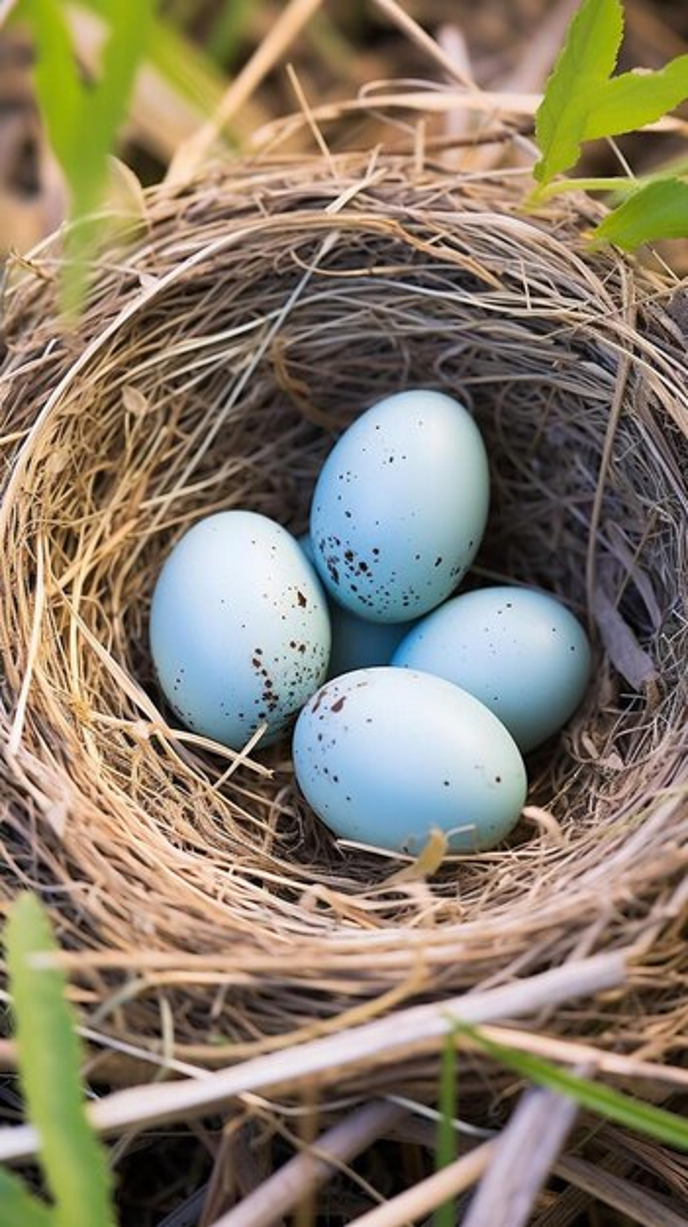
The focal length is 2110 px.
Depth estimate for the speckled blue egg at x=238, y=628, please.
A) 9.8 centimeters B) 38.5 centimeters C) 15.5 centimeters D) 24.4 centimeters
D)
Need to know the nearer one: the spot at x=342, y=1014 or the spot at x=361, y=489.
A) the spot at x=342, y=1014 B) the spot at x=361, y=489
A)
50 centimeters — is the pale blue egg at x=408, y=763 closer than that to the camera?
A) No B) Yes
B)
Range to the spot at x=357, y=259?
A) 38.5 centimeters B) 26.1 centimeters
B)
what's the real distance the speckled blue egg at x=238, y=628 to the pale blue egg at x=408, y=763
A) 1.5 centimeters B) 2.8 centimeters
B)
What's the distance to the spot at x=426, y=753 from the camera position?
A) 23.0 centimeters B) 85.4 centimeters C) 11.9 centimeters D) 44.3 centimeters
A)
